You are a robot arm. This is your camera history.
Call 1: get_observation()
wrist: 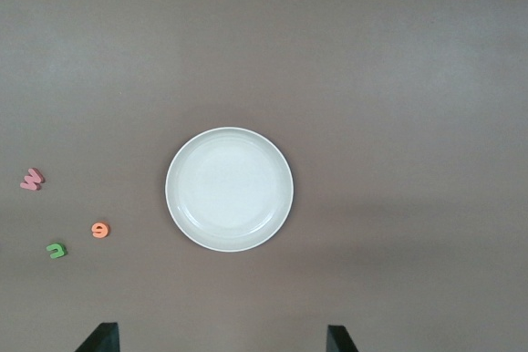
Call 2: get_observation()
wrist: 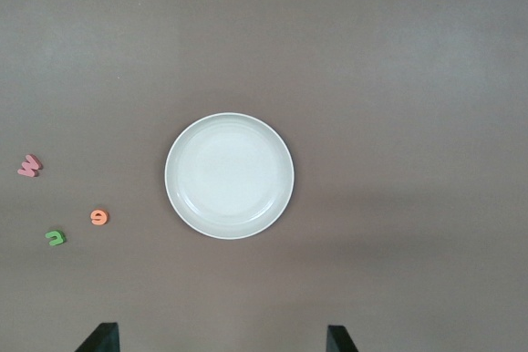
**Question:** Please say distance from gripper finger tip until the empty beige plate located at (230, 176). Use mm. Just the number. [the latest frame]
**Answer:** 414

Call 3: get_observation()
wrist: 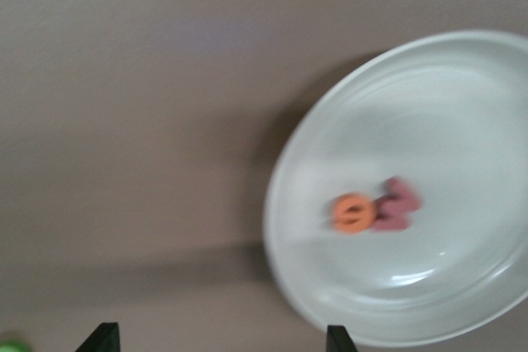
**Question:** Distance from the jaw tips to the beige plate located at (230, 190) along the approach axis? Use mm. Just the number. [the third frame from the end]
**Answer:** 413

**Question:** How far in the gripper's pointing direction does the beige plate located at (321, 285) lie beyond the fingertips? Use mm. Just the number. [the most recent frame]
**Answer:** 74

